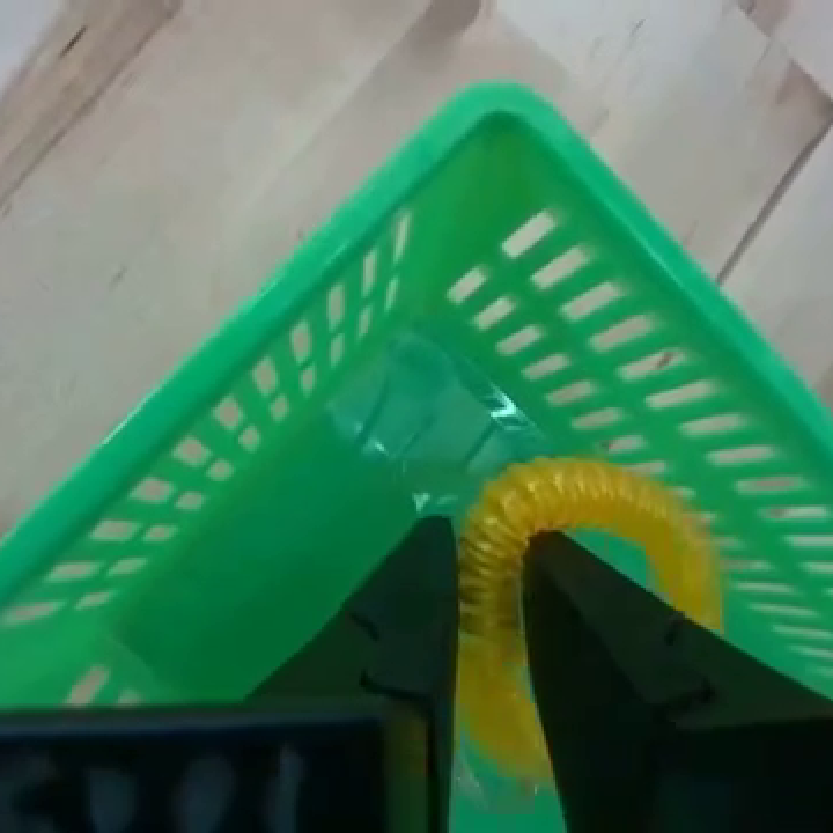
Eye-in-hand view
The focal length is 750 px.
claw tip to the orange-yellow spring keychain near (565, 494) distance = 1.3 centimetres
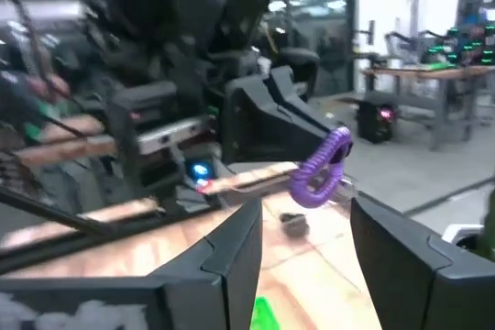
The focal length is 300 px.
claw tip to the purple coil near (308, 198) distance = 5.7 centimetres
